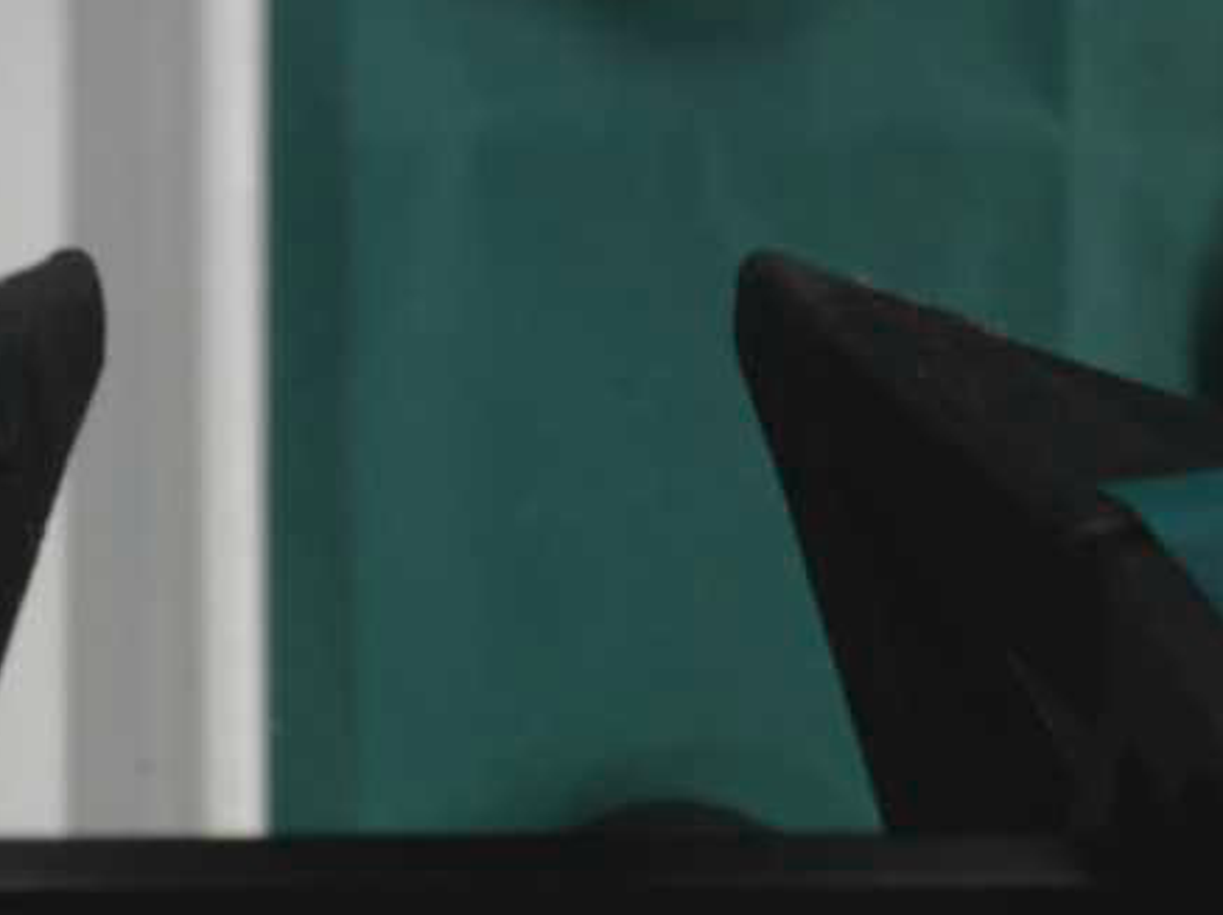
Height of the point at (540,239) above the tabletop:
0 centimeters.
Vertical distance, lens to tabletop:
34 centimeters.
